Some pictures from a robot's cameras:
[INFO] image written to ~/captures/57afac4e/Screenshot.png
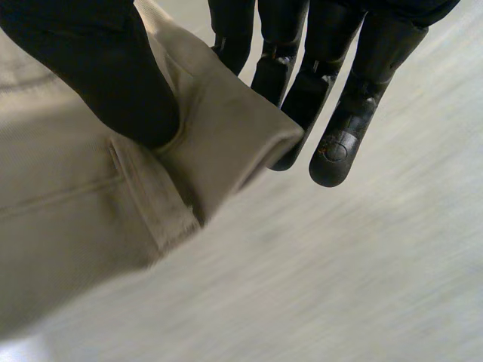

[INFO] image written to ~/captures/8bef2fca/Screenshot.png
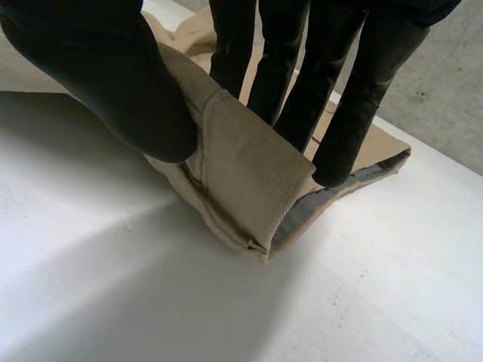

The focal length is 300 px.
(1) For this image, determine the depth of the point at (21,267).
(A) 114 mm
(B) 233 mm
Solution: (A)
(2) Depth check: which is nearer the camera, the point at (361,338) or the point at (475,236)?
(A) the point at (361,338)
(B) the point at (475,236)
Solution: (A)
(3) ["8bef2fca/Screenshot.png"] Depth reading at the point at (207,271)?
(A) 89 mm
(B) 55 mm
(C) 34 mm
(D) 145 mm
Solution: (D)
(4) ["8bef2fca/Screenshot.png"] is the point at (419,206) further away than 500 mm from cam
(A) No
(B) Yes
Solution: (A)
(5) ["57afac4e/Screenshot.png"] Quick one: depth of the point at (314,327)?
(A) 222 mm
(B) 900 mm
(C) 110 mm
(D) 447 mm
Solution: (D)
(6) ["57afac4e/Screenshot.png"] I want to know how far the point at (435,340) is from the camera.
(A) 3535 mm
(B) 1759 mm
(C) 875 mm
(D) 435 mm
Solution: (D)
